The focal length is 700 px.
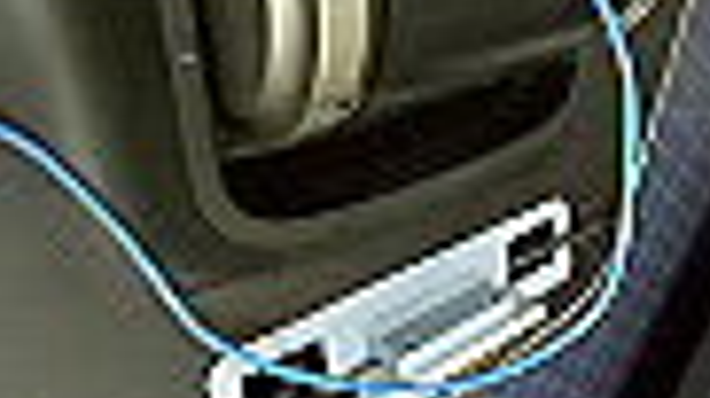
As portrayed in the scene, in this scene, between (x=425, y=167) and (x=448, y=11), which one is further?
(x=425, y=167)

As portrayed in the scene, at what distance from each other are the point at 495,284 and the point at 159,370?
165mm

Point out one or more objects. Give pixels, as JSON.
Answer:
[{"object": "blue cable", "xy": [628, 159]}]

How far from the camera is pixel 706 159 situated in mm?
1190

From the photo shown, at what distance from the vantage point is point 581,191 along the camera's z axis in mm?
406

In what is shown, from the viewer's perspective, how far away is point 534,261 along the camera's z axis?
0.392 metres

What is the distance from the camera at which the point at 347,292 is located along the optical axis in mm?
332

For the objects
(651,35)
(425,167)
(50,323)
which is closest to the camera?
(50,323)

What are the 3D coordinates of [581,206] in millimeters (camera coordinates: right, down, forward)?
(136, 5, 409)

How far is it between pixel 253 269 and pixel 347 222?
44 millimetres

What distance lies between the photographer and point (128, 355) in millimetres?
282

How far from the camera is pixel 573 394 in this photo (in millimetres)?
1152

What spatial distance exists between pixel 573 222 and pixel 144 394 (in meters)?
0.249

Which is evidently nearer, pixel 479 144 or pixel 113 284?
pixel 113 284

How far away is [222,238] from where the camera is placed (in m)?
0.284

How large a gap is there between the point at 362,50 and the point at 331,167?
4.75 inches

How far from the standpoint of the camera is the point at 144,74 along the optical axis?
24.0 centimetres

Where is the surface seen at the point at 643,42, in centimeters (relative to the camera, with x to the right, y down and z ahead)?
(17.6, -9.5, 40.5)
